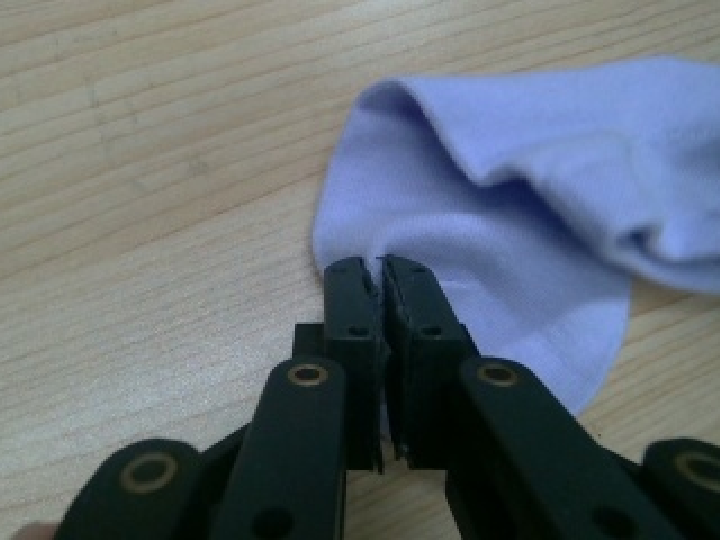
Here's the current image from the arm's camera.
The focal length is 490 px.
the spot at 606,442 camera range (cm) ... 11.0
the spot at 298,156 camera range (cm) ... 13.3
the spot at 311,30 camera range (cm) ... 14.9
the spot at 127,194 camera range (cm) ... 12.2
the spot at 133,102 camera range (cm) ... 13.2
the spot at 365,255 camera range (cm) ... 10.1
